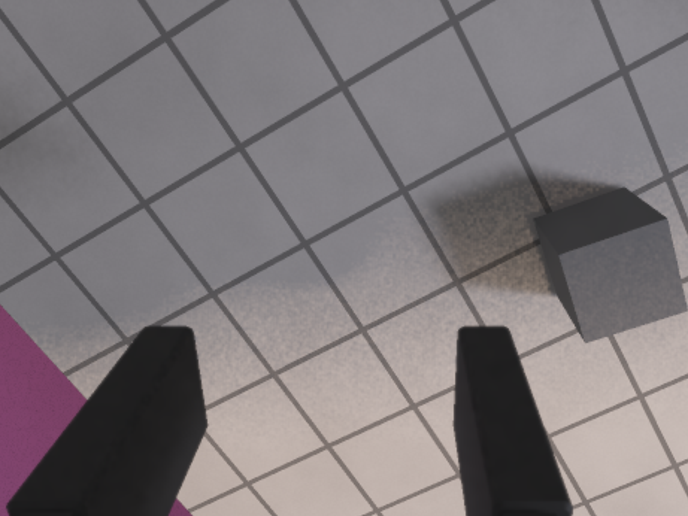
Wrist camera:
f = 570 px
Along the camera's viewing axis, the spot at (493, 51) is 0.15 m out.
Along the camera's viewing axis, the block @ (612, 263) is 0.14 m out.
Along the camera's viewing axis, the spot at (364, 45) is 0.15 m out.
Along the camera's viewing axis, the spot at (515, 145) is 0.16 m out.
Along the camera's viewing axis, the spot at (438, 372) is 0.19 m out.
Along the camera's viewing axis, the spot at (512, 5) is 0.14 m out.
